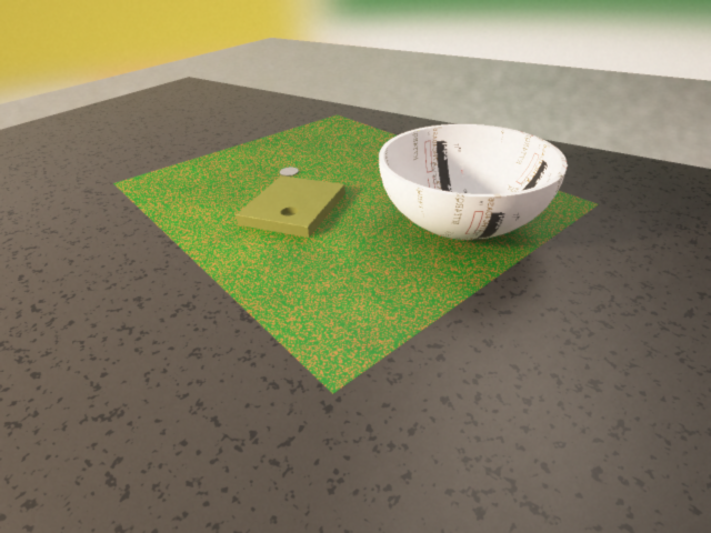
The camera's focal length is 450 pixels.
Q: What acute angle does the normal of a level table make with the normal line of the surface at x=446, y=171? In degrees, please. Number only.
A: 49
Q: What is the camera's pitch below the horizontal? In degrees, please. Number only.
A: 36
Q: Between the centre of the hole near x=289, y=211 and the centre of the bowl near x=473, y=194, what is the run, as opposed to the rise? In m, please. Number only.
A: 0.17
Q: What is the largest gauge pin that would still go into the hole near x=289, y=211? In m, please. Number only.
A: 0.02
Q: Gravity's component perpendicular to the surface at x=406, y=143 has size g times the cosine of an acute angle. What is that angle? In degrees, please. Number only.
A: 84
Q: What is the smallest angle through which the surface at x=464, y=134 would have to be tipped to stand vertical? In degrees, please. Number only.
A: 6
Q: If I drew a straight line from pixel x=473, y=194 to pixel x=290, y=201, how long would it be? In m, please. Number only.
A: 0.20
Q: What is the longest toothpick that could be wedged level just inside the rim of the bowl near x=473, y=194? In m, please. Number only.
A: 0.15
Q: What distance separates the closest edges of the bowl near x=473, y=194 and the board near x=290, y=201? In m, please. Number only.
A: 0.06
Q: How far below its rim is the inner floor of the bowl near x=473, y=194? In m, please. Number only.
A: 0.06
